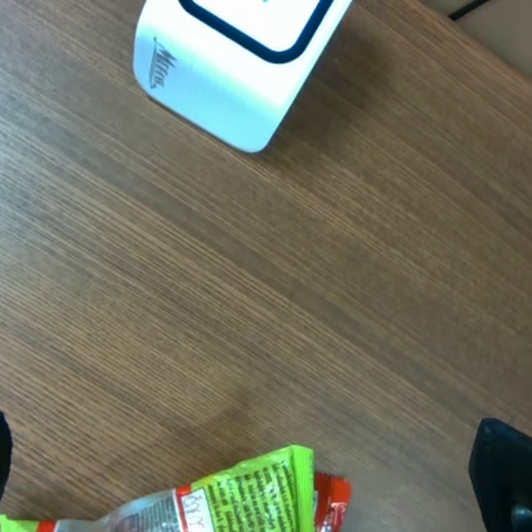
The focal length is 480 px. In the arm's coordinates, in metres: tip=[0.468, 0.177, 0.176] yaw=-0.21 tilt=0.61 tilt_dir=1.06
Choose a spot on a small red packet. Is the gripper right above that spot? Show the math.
Small red packet: pixel (331, 488)
Where the gripper would land: (175, 372)
Gap right in the image ≈ 0.092 m
Gap up in the image ≈ -0.067 m
Image right, in the arm's axes = (cos(yaw), sin(yaw)) = (cos(-0.21), sin(-0.21)) = (0.978, -0.208)
Image up, in the arm's axes = (-sin(yaw), cos(yaw)) = (0.208, 0.978)
Move = gap right × image right + gap up × image up = 0.092 × (0.978, -0.208) + (-0.067) × (0.208, 0.978) = (0.076, -0.085) m
Goal = tip + move = (0.468, 0.177) + (0.076, -0.085) = (0.544, 0.092) m
Distance to move = √(0.076² + (-0.085)²) = 0.114 m
Lined up (within 0.02 m)? 0.114 ≥ 0.02, so no
